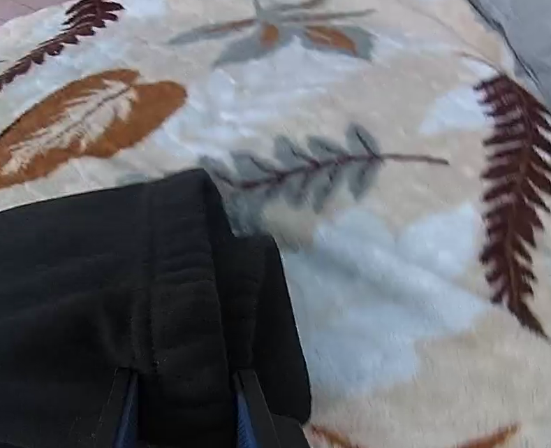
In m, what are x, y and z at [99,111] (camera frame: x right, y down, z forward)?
(-0.116, -0.079, 0.269)

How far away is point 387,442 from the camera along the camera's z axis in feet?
0.464

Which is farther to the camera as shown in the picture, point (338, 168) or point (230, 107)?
point (230, 107)

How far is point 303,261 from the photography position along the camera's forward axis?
191 mm

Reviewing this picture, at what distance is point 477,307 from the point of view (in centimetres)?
17.5

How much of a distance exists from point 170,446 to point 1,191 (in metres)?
0.204

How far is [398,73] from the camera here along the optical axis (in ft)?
0.925

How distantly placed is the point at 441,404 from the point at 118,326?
0.125 m

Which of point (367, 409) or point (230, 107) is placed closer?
point (367, 409)

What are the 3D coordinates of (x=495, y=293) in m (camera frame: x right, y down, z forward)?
(0.104, 0.028, 0.181)

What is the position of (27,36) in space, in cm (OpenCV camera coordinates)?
(-24.9, -20.9, 37.1)

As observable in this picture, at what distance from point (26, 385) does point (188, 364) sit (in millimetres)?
61

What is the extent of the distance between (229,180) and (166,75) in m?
0.122

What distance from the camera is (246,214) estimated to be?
20.7 cm

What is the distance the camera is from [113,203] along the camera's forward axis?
0.531ft

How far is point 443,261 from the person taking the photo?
19.1 centimetres

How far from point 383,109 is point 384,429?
184 millimetres

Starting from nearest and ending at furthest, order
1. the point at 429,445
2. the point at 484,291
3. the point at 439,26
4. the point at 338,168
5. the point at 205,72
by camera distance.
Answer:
the point at 429,445 < the point at 484,291 < the point at 338,168 < the point at 205,72 < the point at 439,26

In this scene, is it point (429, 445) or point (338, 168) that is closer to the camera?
point (429, 445)

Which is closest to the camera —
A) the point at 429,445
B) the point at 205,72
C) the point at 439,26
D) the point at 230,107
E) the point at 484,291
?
the point at 429,445

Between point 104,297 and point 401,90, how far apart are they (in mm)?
226

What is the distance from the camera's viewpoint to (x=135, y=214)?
6.08 inches

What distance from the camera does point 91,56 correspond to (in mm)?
322
